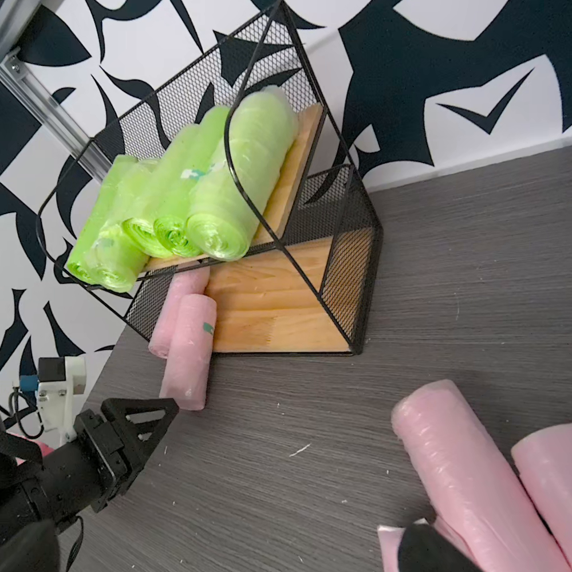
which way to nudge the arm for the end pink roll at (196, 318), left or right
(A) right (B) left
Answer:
B
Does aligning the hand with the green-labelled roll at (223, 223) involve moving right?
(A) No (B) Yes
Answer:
A
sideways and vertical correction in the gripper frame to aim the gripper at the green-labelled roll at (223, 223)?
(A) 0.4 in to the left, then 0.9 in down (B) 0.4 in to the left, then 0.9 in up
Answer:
B
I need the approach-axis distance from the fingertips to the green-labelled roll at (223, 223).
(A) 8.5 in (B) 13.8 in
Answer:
A
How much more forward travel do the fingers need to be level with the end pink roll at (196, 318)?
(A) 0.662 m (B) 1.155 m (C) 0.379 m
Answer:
C
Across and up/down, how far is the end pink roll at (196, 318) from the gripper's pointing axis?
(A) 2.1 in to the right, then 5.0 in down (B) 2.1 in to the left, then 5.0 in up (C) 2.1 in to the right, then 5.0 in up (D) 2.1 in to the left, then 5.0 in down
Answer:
D
